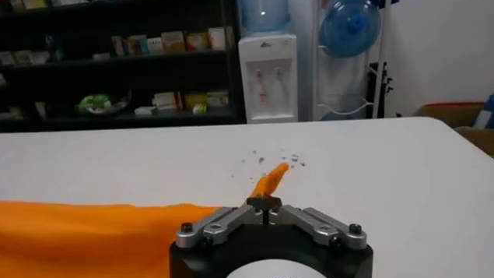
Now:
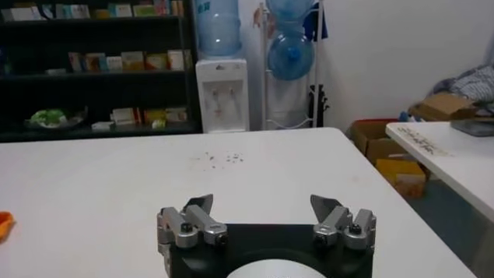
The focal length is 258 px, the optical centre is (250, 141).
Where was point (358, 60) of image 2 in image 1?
[433, 30]
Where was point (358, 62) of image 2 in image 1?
[433, 33]
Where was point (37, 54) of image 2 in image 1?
[84, 40]
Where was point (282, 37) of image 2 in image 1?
[339, 6]
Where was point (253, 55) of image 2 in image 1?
[303, 30]
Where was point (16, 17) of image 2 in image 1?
[63, 1]
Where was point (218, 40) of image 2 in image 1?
[263, 13]
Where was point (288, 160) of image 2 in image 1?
[371, 166]
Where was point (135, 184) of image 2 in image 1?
[160, 195]
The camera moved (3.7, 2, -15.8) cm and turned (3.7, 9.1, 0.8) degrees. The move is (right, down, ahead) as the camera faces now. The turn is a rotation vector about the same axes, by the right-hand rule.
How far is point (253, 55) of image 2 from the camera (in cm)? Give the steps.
In image 1: (303, 30)
Lens distortion: small
Corrected for the turn = (303, 30) rotated by (-3.7, -9.1, -0.8) degrees = (259, 51)
Parallax in x = 259 - 253 = 6 px, too small to triangulate
Depth ≈ 182.3 cm
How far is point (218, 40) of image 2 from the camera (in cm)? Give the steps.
In image 1: (263, 13)
Lens distortion: small
Corrected for the turn = (263, 13) rotated by (-3.7, -9.1, -0.8) degrees = (220, 33)
Parallax in y = 33 - 40 = -7 px, too small to triangulate
Depth ≈ 151.6 cm
